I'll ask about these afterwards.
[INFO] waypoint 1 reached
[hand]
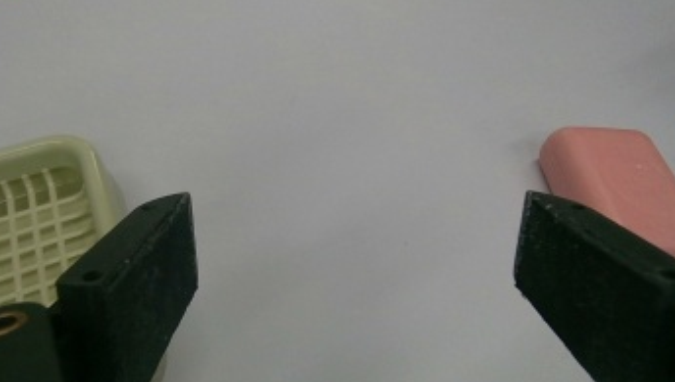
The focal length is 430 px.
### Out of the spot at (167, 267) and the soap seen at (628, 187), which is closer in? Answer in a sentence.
The spot at (167, 267) is nearer the lens.

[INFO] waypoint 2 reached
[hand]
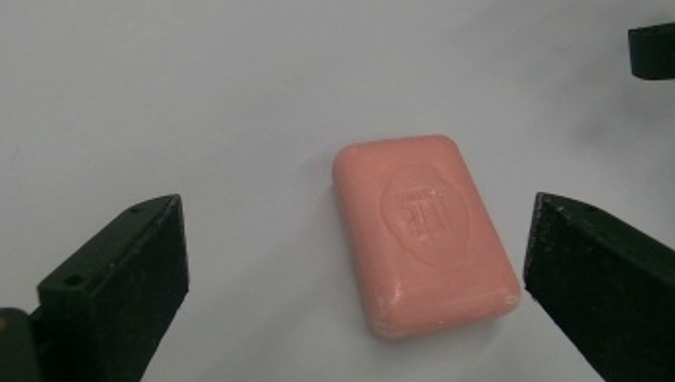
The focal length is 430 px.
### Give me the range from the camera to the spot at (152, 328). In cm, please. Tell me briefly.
Roughly 7.7 centimeters.

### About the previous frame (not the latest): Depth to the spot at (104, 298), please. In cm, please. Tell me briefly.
About 6.1 centimeters.

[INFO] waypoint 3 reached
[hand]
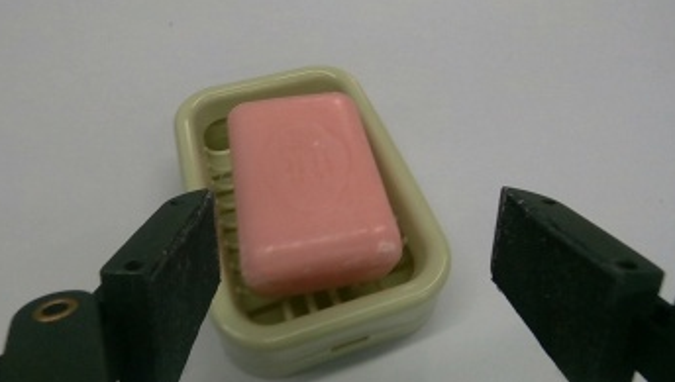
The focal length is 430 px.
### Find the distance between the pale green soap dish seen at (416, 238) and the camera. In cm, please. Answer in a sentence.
Its depth is about 15.7 centimeters.

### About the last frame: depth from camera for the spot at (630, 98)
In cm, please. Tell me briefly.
Roughly 24.4 centimeters from the viewpoint.

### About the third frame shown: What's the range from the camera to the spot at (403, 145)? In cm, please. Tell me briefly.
Around 21.9 centimeters.

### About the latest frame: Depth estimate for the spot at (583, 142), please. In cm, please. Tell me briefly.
Depth: 22.5 centimeters.

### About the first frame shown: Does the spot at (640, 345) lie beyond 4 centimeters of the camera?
yes

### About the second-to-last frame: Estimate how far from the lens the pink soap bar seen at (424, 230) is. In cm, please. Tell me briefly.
Close to 15.2 centimeters.

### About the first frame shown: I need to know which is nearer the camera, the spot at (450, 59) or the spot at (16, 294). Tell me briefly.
The spot at (16, 294), it seems.

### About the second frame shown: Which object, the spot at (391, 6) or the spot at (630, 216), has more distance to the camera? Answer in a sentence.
The spot at (391, 6) is further away.

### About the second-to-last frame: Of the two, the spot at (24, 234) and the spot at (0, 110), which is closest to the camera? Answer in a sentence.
It looks like the spot at (24, 234) is nearer.

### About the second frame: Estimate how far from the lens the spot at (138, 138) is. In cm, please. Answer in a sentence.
It's about 19.5 centimeters away.

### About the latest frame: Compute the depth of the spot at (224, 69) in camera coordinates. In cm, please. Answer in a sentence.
It's 24.7 centimeters away.

